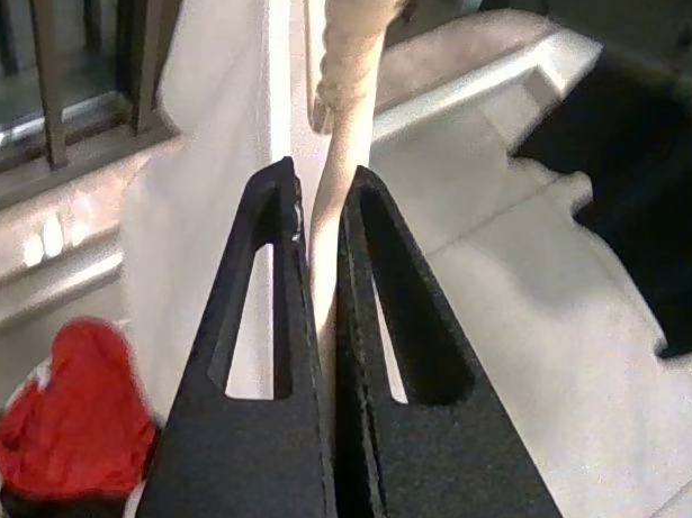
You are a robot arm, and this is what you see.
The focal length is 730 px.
1. If you measured straight from the red cloth at pixel [73, 425] to pixel [554, 71] with a ruler, what would you get (feet)?
Around 4.1 ft.
2. Compared with the red cloth at pixel [73, 425], is pixel [438, 155] closer to the camera? True or false?
False.
3. Can you estimate how far pixel [596, 346] is from pixel [28, 179] (feet)?
Somewhere around 3.6 ft.
4. Work out whether pixel [554, 71] or pixel [81, 334] is the more distant one.
pixel [554, 71]
5. Ranking pixel [596, 346] and pixel [59, 298] by distance from the camera, which comes out farther?
That's pixel [596, 346].
6. Where along the depth axis is pixel [28, 179], counting from the camera (feet)?
I'd estimate 3.1 ft.
7. I'd like the distance from the camera to pixel [488, 325]. (Unit: feet)
Its depth is about 4.8 ft.
8. Quick check: how far is pixel [488, 325] from pixel [438, 155] (feet)?
It comes to 1.2 ft.
